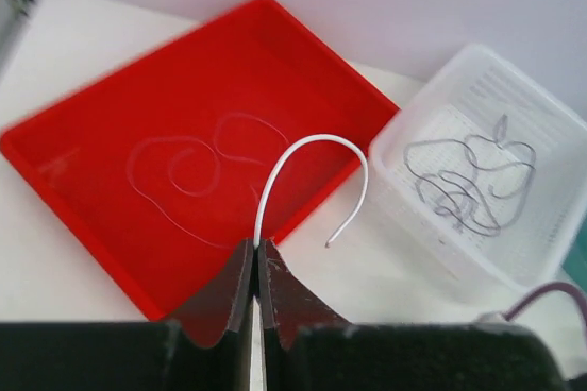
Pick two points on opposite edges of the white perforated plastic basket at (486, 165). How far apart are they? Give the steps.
True size ≈ 26.9 cm
Opposite edges: (412, 101), (570, 244)
Size in the image = √((570 - 412)² + (244 - 101)²) = 213 px
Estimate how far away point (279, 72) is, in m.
0.66
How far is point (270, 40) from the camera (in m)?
0.66
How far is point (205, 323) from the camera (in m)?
0.08
